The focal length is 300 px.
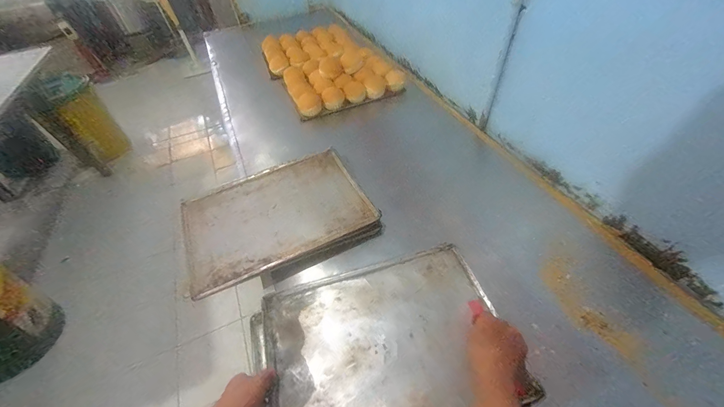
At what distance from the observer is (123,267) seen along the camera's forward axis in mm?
1938

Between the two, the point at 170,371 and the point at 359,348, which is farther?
the point at 170,371

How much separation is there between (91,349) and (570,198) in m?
2.237

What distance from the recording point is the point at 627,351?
0.556 m

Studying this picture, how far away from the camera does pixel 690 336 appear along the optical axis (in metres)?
0.577

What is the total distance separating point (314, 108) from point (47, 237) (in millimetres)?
2082

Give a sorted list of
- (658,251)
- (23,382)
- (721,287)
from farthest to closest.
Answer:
(23,382) > (658,251) > (721,287)

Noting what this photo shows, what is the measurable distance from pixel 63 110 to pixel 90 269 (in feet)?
3.708

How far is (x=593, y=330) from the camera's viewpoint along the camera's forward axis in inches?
23.08

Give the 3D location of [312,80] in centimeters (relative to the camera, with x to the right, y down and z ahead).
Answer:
(-20.4, -50.5, 124.3)

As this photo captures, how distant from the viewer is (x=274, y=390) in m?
0.546

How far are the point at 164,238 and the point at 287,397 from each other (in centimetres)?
204.4

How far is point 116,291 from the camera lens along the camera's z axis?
1.768 metres

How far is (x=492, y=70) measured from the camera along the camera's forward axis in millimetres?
948

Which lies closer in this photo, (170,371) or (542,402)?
(542,402)

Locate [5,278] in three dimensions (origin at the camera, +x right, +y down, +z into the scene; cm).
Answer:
(-174.7, 36.6, 148.7)

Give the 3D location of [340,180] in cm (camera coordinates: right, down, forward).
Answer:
(-6.1, -6.6, 86.7)

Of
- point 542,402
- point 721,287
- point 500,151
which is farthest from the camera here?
point 500,151

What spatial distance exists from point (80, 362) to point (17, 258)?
84.6 centimetres

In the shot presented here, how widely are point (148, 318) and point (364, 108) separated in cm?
164.6

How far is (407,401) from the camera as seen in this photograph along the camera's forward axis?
0.522m

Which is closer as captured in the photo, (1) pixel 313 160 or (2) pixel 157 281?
(1) pixel 313 160

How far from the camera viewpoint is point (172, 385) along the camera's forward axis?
5.042ft
